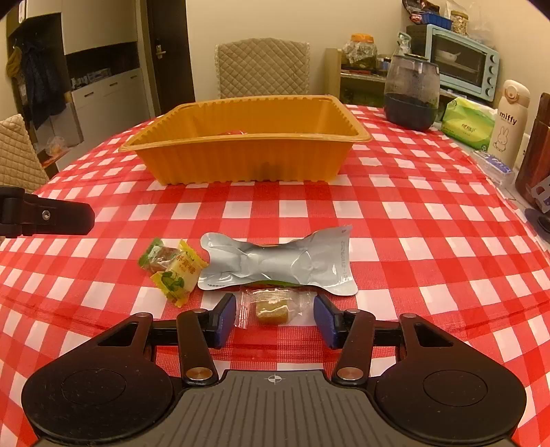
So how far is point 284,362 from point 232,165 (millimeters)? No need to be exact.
~209mm
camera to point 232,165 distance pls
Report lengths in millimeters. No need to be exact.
~272mm
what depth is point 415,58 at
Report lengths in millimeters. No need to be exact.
~376mm
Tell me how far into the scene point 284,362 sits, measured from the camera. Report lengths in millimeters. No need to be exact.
~141mm
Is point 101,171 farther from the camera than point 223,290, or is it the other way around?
Point 101,171
